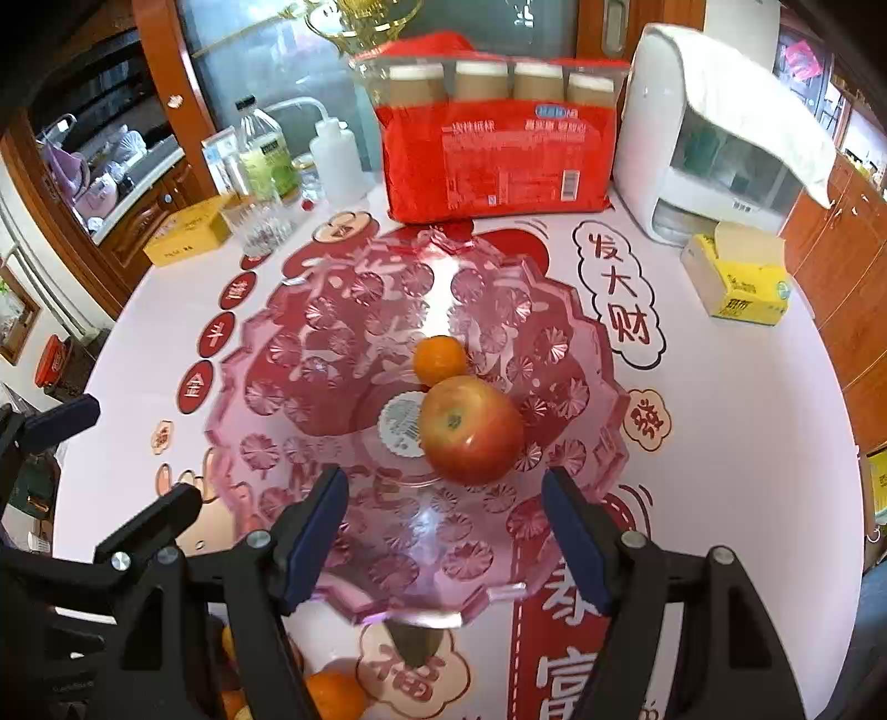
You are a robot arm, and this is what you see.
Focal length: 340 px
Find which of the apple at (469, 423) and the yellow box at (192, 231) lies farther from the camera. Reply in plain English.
the yellow box
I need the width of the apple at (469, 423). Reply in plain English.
Probably around 6.7 cm.
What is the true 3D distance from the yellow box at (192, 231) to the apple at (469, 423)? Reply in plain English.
The distance is about 51.2 cm.
